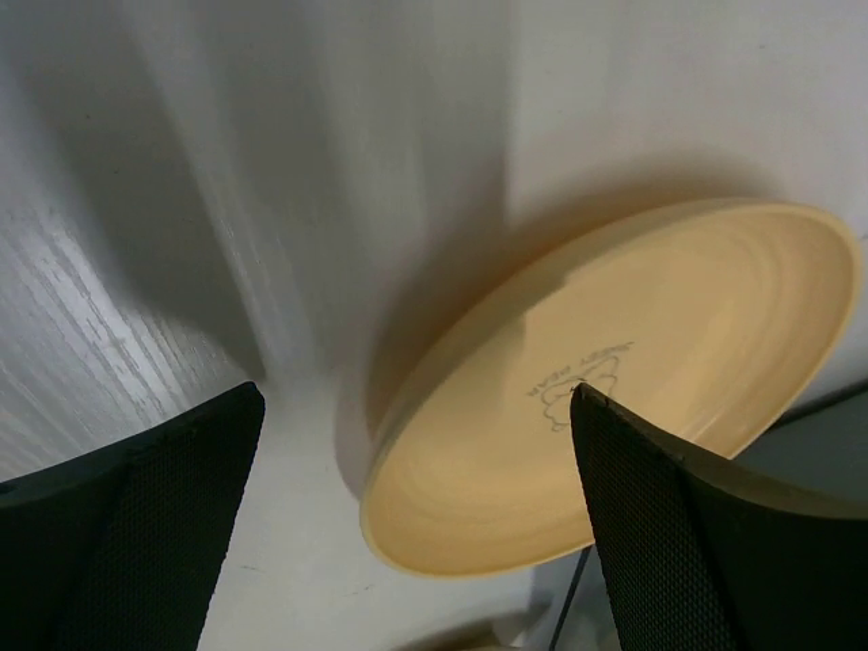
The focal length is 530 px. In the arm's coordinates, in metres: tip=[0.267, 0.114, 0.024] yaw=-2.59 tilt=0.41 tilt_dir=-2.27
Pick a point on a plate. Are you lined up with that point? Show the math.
Plate: pixel (700, 312)
Going straight down, the gripper lands at: (412, 390)
Offset right in the picture ~ 0.118 m
Offset up in the picture ~ -0.018 m (measured parallel to the ground, though from here the point appears above the landing spot)
Picture right, in the arm's axes = (cos(yaw), sin(yaw)) = (cos(-2.59), sin(-2.59)) = (-0.852, -0.524)
Picture up, in the arm's axes = (-sin(yaw), cos(yaw)) = (0.524, -0.852)
Move = offset right * picture right + offset up * picture up = 0.118 * (-0.852, -0.524) + (-0.018) * (0.524, -0.852) = (-0.110, -0.046) m
New position = tip + move = (0.267, 0.114) + (-0.110, -0.046) = (0.157, 0.068) m
Length of the move = sqrt((-0.110)**2 + (-0.046)**2) = 0.119 m
Lined up (within 0.02 m)? 0.119 >= 0.02, so no
